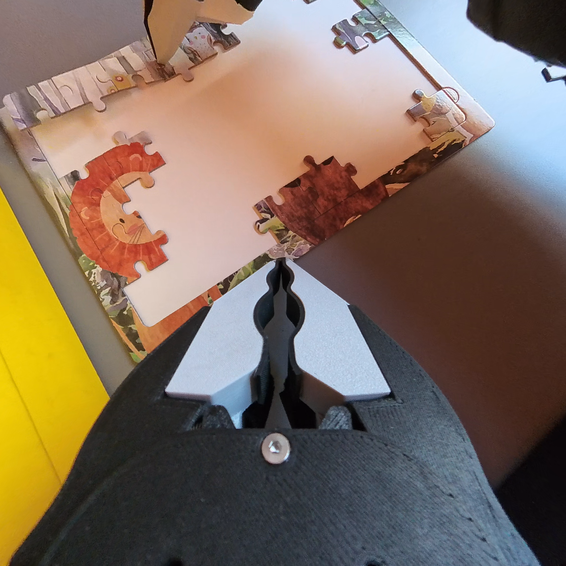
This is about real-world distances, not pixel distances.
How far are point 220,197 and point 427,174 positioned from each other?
0.484ft

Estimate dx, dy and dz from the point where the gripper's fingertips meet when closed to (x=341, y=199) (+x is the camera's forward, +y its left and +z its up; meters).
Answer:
(0.013, -0.041, 0.044)

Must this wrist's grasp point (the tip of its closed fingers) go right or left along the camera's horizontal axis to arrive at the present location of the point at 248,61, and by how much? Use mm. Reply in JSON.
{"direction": "left", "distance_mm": 26}

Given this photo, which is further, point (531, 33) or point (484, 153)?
point (484, 153)

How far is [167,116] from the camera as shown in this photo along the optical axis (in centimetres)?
17.5

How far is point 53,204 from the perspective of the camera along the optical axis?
0.16 metres

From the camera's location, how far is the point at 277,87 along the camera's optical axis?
0.593 ft

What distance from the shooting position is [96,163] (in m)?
0.17

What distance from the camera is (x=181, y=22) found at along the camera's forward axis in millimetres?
147

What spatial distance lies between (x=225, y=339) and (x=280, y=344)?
0.07 metres

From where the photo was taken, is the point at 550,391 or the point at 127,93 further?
the point at 127,93

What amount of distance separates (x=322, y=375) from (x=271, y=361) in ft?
0.27

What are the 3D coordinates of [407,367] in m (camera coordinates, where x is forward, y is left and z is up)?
(0.071, -0.037, -0.025)

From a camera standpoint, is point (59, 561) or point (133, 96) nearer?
point (59, 561)

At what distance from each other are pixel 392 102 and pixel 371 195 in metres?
0.08

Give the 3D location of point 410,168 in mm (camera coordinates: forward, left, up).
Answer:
(170, -92, 82)

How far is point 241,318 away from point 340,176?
13.2 centimetres

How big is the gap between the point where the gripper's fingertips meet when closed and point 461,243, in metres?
0.12

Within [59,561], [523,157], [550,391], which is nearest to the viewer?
[59,561]

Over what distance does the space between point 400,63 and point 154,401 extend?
0.27 m

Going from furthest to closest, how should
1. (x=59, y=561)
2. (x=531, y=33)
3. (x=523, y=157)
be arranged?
(x=523, y=157) > (x=531, y=33) > (x=59, y=561)

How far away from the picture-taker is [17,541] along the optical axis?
0.07 metres

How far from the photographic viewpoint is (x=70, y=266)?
0.16 meters

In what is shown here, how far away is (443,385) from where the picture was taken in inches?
5.72

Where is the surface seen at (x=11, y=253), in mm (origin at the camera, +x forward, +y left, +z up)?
(136, 156, 17)

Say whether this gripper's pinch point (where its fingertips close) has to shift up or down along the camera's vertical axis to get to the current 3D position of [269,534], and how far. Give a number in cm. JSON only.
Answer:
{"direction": "down", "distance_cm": 5.6}

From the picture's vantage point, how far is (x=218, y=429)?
2.23 inches
